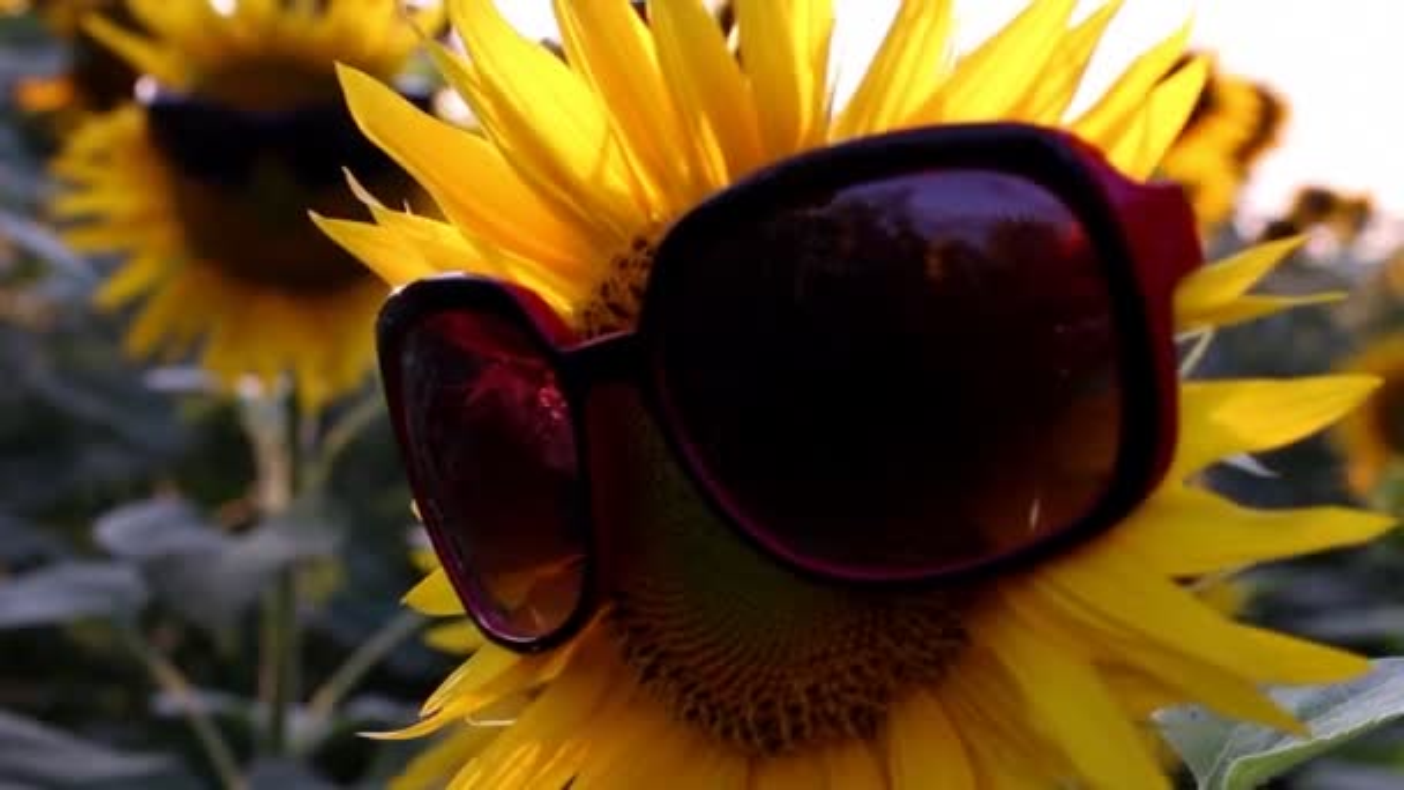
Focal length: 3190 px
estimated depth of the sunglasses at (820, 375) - 47.9 centimetres
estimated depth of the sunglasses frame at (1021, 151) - 44.9 centimetres
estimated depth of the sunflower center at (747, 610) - 51.3 centimetres
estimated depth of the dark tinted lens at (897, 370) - 47.1 centimetres
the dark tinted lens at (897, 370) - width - 5.8 centimetres
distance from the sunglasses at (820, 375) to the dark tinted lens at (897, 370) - 1.4 centimetres
